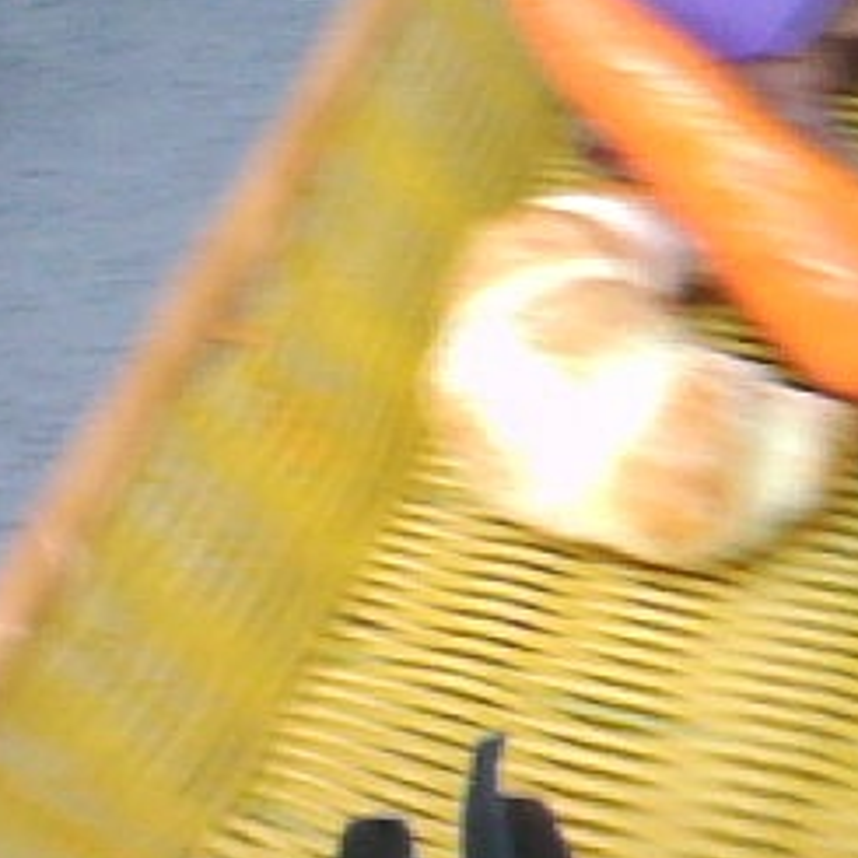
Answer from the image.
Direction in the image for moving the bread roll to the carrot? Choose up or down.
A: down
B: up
B
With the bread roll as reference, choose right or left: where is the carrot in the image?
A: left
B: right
B
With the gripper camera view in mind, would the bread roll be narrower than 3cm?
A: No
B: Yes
A
